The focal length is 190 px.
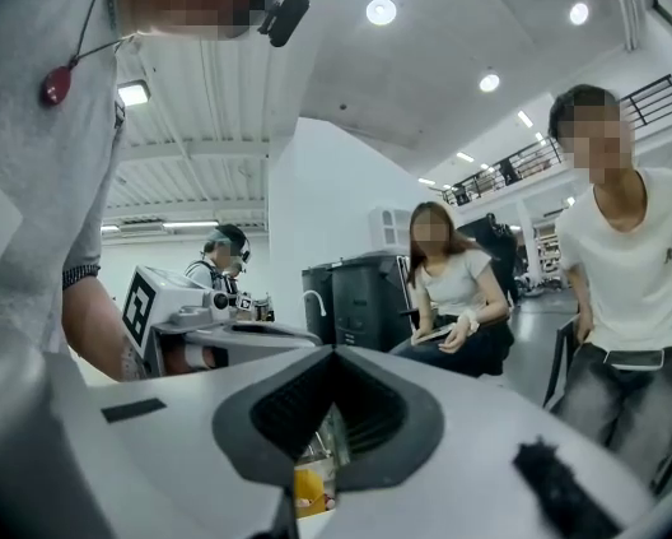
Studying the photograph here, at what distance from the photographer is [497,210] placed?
13.707 ft

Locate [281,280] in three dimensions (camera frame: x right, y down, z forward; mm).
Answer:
(-448, 99, 1559)

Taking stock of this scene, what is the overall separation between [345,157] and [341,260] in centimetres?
225.2

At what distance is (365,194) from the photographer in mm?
2901

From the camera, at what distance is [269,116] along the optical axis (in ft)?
5.26

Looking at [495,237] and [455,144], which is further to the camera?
[455,144]

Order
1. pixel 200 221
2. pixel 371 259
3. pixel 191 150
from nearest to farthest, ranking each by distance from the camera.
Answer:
pixel 371 259 < pixel 191 150 < pixel 200 221

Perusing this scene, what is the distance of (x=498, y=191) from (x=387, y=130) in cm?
375.8

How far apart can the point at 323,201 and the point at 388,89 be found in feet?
12.71

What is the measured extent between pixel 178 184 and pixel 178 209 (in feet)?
2.39

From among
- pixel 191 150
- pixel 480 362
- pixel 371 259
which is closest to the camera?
pixel 480 362

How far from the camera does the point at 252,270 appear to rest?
4.13m

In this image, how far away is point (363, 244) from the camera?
280.1 cm

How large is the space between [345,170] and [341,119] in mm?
3114

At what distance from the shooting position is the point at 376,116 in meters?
4.41

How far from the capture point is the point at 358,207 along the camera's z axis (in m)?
2.82

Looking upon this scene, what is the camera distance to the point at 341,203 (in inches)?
106.88

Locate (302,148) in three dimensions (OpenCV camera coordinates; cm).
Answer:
(-51.7, -182.9, 254.7)

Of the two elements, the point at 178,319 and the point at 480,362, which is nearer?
the point at 178,319

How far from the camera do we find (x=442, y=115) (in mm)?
4217

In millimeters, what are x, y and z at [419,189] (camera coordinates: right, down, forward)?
(1664, -1568, 3414)

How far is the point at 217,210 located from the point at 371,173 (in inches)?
119.00

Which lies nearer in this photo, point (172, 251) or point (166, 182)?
point (166, 182)
